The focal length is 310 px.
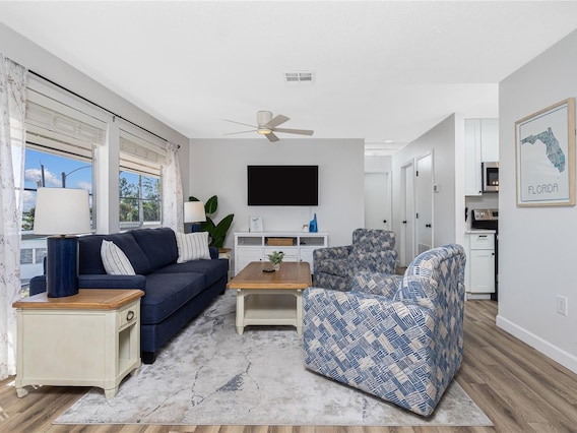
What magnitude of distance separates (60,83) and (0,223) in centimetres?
133

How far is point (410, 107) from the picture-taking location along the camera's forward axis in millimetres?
3739

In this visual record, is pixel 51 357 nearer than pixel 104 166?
Yes

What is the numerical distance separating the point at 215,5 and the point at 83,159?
2.22m

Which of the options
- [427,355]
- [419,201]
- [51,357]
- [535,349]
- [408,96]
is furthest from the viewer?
[419,201]

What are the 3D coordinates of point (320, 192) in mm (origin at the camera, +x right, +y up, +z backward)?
(579, 424, -5406)

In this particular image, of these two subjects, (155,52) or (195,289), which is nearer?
(155,52)

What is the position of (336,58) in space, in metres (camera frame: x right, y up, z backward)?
(0.41, 1.32, -2.54)

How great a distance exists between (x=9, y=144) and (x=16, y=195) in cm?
37

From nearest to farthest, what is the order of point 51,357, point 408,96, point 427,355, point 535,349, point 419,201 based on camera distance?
point 427,355
point 51,357
point 535,349
point 408,96
point 419,201

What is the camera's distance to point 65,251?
6.77 ft

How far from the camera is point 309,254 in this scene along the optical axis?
16.5ft

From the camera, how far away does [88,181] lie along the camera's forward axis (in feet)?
10.9

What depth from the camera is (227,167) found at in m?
5.52

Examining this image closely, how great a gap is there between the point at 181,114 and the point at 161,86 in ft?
3.03

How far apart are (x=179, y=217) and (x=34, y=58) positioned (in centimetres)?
272

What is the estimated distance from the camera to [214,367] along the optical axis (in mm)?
2233

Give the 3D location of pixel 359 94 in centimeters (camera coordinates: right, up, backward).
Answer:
(78, 134, -333)

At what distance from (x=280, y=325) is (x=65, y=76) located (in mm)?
2985

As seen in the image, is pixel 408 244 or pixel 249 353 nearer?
pixel 249 353

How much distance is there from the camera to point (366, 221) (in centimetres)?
709

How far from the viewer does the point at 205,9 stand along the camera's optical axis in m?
1.98

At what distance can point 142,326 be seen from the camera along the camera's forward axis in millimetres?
2319
